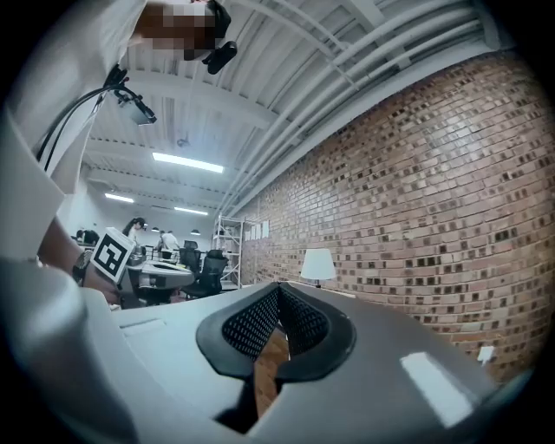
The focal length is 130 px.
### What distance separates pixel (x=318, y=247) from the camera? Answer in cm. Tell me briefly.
Pixel (x=318, y=247) lies at roughly 124.8 cm from the camera.

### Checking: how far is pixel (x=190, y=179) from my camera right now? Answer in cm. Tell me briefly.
The distance between the lens and pixel (x=190, y=179) is 331.4 cm.

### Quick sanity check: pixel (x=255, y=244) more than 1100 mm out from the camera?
Yes

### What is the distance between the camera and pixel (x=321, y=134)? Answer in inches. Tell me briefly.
Pixel (x=321, y=134) lies at roughly 57.2 in from the camera.

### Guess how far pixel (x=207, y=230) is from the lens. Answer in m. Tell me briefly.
Pixel (x=207, y=230) is at a depth of 5.152 m.

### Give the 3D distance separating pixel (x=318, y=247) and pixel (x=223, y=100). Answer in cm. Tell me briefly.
The estimated distance from pixel (x=223, y=100) to pixel (x=318, y=247) is 200.3 cm.

